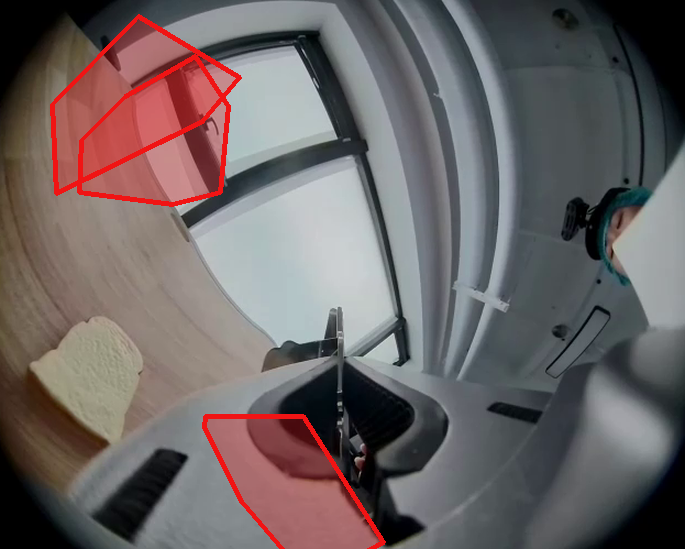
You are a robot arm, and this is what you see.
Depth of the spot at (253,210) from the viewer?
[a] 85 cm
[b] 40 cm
[a] 85 cm

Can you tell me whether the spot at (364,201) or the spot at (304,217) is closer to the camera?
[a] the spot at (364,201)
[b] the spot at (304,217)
[b] the spot at (304,217)

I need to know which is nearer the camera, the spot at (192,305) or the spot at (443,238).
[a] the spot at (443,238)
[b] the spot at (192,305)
[b] the spot at (192,305)

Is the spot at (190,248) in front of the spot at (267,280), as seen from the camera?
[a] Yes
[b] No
[a] Yes

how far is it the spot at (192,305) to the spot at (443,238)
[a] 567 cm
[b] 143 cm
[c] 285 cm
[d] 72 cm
[b] 143 cm

